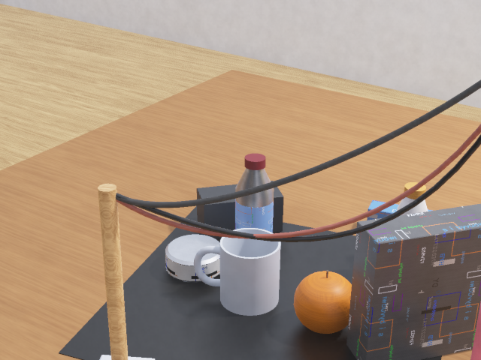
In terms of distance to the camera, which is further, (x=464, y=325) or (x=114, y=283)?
(x=464, y=325)

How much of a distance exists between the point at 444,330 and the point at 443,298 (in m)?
0.05

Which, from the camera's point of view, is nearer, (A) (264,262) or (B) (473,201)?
(A) (264,262)

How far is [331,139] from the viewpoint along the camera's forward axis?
61.76 inches

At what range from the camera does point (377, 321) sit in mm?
884

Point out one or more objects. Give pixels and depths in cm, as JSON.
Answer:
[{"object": "can", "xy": [186, 257], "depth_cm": 107.7}]

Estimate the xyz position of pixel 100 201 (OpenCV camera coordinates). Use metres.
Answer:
(-0.142, 0.022, 0.775)

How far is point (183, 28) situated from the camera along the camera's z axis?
4498 millimetres

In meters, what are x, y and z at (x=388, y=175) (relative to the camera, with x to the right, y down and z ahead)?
(0.274, -0.008, 1.414)

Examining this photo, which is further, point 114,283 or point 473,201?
point 473,201

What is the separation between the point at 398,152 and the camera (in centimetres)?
151.2

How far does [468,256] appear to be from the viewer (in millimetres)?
884

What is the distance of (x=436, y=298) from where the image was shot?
0.90 metres

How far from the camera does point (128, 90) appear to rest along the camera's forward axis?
376.2 cm

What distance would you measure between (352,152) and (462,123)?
3.306ft

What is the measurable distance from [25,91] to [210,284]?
2.92 metres

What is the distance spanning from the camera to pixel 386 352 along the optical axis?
2.986ft

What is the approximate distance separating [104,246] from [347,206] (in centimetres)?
60.0
